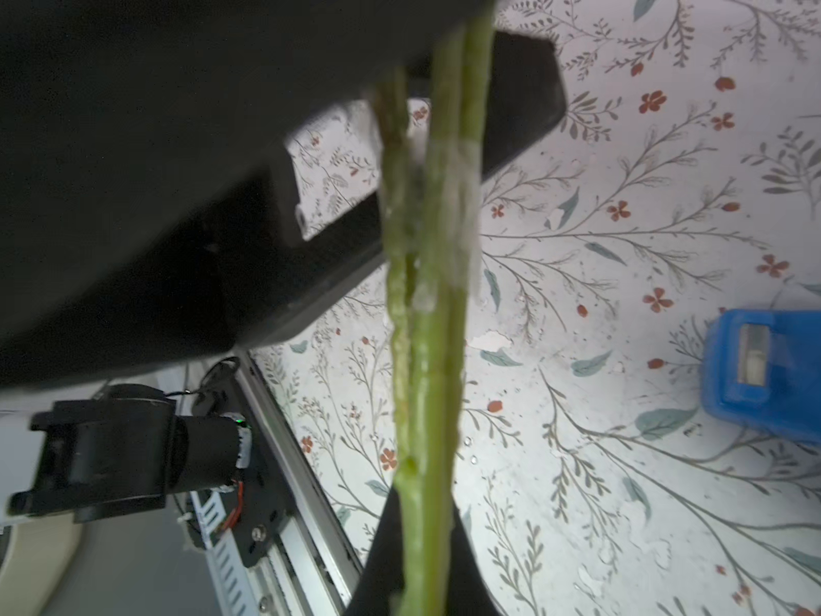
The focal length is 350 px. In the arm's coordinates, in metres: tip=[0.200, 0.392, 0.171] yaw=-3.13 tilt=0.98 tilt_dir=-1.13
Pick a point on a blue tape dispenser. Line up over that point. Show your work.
Blue tape dispenser: pixel (806, 373)
Where the gripper would land: (551, 475)
Offset right in the image ≈ 0.118 m
Offset up in the image ≈ 0.042 m
Image right, in the arm's axes = (cos(yaw), sin(yaw)) = (cos(-3.13), sin(-3.13)) = (-1.000, -0.012)
Image up, in the arm's axes = (-sin(yaw), cos(yaw)) = (0.012, -1.000)
Move = offset right × image right + offset up × image up = 0.118 × (-1.000, -0.012) + 0.042 × (0.012, -1.000) = (-0.117, -0.043) m
Goal = tip + move = (0.200, 0.392) + (-0.117, -0.043) = (0.083, 0.349) m
Length of the move = √((-0.117)² + (-0.043)²) = 0.125 m
Lined up already (within 0.02 m)? 0.125 ≥ 0.02, so no
